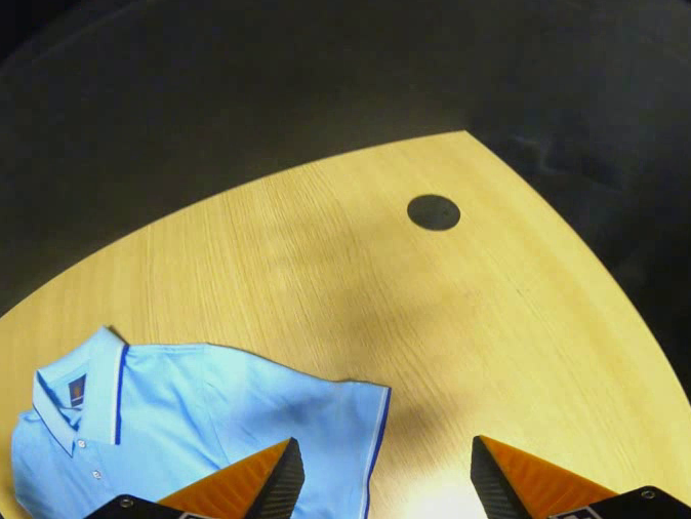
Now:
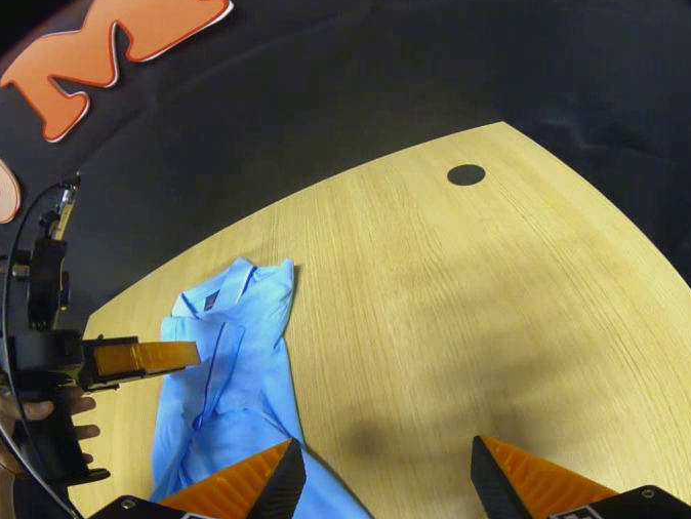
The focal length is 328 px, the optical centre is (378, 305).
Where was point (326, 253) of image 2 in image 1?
[234, 330]
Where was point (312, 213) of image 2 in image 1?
[199, 248]
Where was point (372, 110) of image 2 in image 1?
[309, 93]
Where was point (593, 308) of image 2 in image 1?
[616, 409]
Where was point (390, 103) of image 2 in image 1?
[337, 85]
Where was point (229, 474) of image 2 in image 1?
on the gripper
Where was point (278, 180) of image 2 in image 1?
[149, 190]
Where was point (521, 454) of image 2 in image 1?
on the gripper
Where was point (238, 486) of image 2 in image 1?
on the gripper
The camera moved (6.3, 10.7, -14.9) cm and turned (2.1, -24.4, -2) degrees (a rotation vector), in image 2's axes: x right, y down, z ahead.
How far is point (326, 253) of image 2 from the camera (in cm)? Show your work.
In image 1: (234, 330)
Lens distortion: too large to triangulate
Depth by eye ≈ 41.8 cm
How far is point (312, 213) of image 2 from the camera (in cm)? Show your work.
In image 1: (199, 248)
Lens distortion: too large to triangulate
Depth by eye ≈ 49.1 cm
